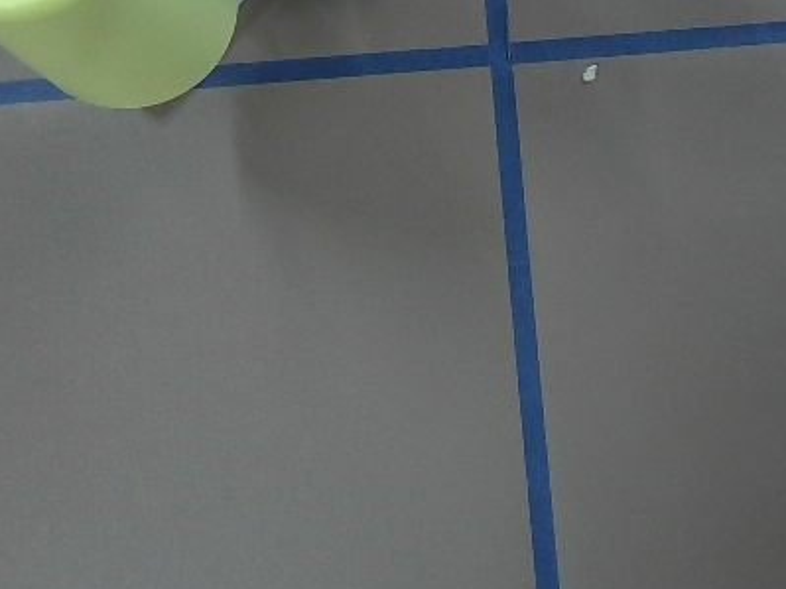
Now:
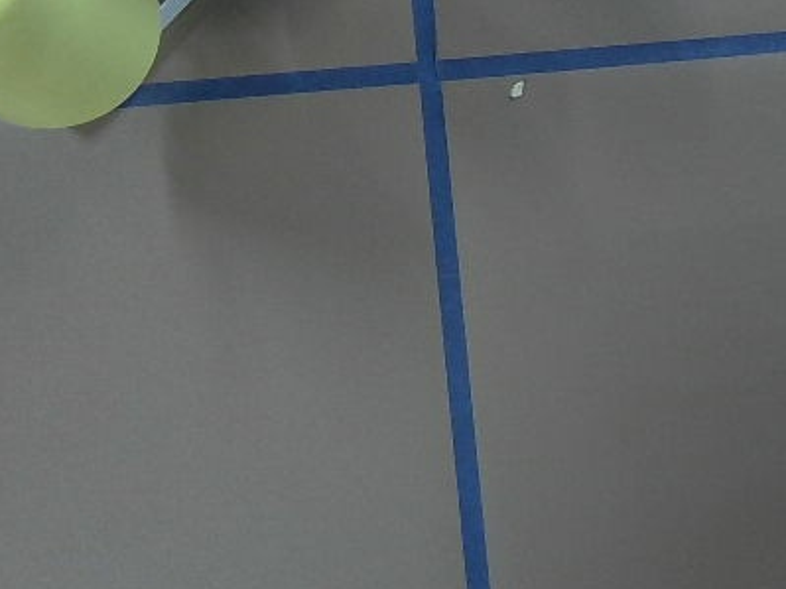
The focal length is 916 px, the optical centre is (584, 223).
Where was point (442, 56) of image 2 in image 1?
[514, 38]
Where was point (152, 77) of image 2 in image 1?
[226, 58]
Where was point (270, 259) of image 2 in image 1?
[340, 243]
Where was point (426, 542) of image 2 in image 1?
[494, 533]
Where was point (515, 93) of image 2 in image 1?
[587, 77]
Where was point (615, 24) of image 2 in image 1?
[691, 7]
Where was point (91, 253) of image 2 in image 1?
[162, 235]
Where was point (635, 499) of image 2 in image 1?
[706, 494]
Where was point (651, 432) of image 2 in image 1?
[723, 426]
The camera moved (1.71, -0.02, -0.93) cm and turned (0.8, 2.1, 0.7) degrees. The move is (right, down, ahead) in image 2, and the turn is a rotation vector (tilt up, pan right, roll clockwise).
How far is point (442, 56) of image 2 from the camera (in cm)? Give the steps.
In image 1: (514, 38)
Lens distortion: small
Without the rotation = (514, 38) rotated by (-0.8, -2.1, -0.7) degrees = (478, 52)
Disparity in x = 478 - 442 = 36 px
Pixels from centre = 478 - 584 = -106 px
Depth = (focal length * move right - pixels from centre * move ahead) / disparity = (916 * 1.71 - (-106) * (-0.93)) / 36 = (1566.36 - 98.58) / 36 = 1467.78 / 36 = 40.8 cm
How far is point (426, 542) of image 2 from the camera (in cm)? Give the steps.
In image 1: (494, 533)
Lens distortion: small
Without the rotation = (494, 533) rotated by (-0.8, -2.1, -0.7) degrees = (463, 550)
Disparity in x = 463 - 426 = 37 px
Pixels from centre = 463 - 584 = -121 px
Depth = (focal length * move right - pixels from centre * move ahead) / disparity = (916 * 1.71 - (-121) * (-0.93)) / 37 = (1566.36 - 112.53) / 37 = 1453.83 / 37 = 39.3 cm
